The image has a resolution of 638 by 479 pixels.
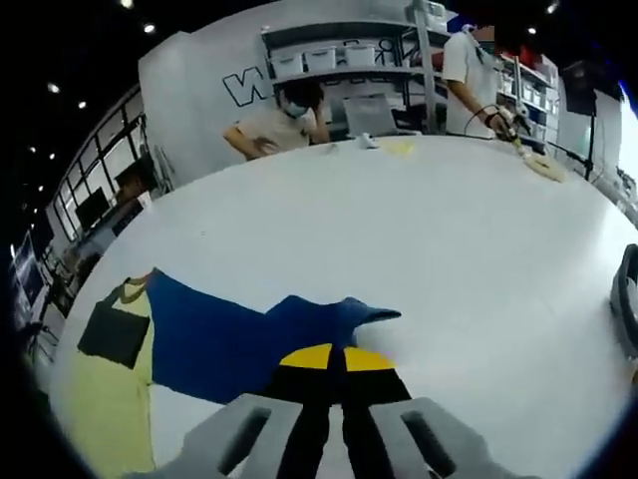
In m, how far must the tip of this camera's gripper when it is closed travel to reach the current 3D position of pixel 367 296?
0.09

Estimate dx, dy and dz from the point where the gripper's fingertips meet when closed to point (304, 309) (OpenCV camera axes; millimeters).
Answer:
(-37, 6, 79)

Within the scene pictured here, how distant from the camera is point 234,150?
215.2 centimetres

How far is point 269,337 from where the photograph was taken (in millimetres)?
187

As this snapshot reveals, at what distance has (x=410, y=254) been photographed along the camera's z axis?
0.806 ft

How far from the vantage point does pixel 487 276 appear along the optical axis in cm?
19.4

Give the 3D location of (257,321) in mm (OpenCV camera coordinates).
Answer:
(-76, 76, 205)

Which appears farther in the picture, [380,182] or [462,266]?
[380,182]

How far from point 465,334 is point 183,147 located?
2823mm

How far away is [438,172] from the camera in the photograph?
1.429ft

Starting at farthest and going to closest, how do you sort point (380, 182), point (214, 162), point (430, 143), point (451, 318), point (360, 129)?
point (214, 162), point (360, 129), point (430, 143), point (380, 182), point (451, 318)

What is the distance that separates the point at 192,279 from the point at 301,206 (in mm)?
236

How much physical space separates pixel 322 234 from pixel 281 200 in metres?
0.17

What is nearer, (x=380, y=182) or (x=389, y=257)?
(x=389, y=257)

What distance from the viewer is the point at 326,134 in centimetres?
127.9

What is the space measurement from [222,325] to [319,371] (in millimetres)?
174

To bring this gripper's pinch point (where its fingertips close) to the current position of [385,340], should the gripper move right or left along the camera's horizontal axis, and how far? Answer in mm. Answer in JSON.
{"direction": "right", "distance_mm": 38}

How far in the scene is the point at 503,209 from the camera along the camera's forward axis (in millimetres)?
286

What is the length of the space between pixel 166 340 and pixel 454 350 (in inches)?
12.35

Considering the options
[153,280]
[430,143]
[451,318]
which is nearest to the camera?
[451,318]

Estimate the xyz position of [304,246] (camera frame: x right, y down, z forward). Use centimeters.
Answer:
(-3.5, -0.3, 29.2)

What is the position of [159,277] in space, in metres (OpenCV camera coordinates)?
(-0.299, 0.050, 0.278)

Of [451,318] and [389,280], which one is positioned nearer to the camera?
[451,318]

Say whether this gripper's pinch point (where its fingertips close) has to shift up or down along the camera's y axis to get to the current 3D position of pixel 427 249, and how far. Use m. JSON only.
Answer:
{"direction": "up", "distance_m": 0.055}

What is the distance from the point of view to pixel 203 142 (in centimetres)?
194.2

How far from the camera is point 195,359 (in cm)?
16.7

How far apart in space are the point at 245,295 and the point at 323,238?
0.439ft
